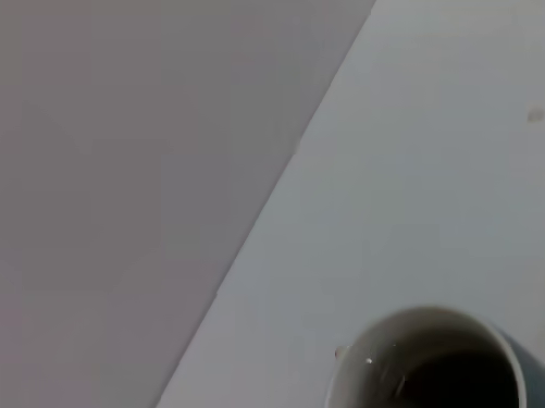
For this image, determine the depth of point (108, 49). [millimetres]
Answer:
Looks like 377 millimetres.
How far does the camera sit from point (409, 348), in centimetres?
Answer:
That's 30 centimetres.
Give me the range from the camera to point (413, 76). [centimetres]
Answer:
It's 47 centimetres away.
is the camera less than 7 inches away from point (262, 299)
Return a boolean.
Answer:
false
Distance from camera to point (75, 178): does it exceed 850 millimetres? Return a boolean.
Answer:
false
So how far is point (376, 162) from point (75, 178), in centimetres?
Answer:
It's about 20 centimetres.
